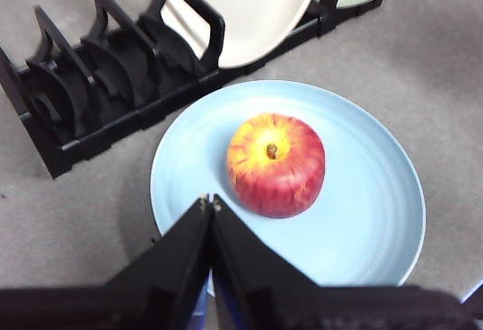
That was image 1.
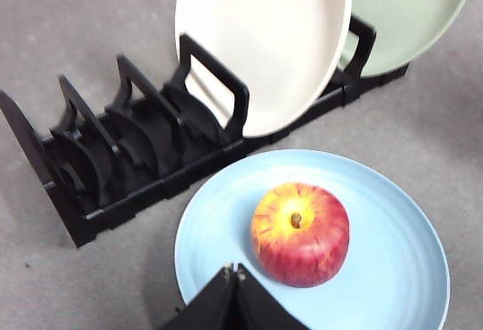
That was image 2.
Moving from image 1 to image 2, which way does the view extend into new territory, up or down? Up.
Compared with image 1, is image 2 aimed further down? No.
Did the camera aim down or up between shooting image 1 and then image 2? Up.
